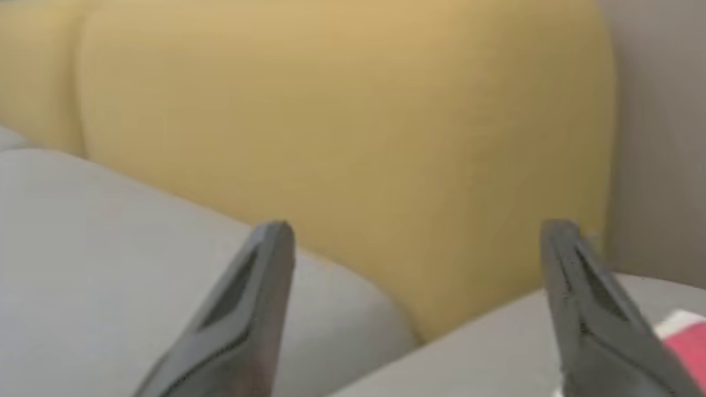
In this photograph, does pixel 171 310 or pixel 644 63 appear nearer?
pixel 171 310

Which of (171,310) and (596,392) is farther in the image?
(171,310)

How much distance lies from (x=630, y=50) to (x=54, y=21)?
128.6 cm

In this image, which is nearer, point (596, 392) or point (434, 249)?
point (596, 392)

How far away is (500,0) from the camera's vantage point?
637mm

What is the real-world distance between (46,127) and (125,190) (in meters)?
0.679

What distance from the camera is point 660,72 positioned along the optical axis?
0.762 m

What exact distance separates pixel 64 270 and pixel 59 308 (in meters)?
0.097

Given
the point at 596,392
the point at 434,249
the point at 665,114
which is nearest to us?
the point at 596,392

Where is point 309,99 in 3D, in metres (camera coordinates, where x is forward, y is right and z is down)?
(0.799, -0.053, -0.125)

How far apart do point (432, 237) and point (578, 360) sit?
1.979ft

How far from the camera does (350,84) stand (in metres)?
0.737

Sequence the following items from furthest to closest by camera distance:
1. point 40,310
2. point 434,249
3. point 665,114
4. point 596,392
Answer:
1. point 665,114
2. point 434,249
3. point 40,310
4. point 596,392

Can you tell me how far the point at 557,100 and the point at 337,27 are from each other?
275 millimetres

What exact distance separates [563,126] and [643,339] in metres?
0.660

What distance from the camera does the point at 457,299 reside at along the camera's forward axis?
2.246 feet

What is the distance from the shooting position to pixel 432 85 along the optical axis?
64.7 cm

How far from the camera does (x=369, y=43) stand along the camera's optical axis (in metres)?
0.713

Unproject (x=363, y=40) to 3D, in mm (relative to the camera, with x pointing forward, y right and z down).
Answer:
(720, 13, -182)

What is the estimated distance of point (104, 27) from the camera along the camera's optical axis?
130.8cm

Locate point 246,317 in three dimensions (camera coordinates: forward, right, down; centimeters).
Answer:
(8.4, -1.4, 1.6)

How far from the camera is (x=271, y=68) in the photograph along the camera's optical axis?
85.2 centimetres

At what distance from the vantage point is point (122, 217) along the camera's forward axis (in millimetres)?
877
